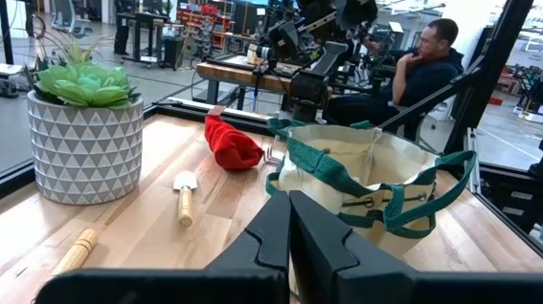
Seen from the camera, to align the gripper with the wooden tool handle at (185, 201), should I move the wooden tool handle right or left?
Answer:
Right
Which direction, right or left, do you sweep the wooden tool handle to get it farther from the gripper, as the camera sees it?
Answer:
Left
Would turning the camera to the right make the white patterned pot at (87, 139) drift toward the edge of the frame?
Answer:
Yes
